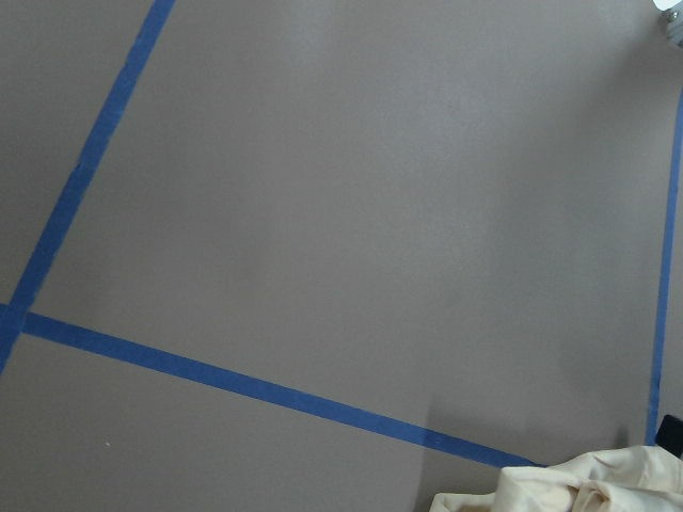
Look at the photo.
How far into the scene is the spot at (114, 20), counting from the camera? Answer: 26.9 centimetres
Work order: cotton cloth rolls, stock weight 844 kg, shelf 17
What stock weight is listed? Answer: The listed stock weight is 844 kg.
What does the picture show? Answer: It shows a grey-brown surface marked with blue tape lines, with a crumpled cream cloth at the bottom right.
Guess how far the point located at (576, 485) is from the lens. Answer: 29.1 centimetres
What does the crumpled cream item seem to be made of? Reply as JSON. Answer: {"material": "fabric"}
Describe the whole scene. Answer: A plain grey-brown surface is marked with strips of blue tape that cross near the left side. A crumpled cream-coloured cloth lies at the bottom right, next to a small black object. Part of a shiny, pale object shows in the top right corner.
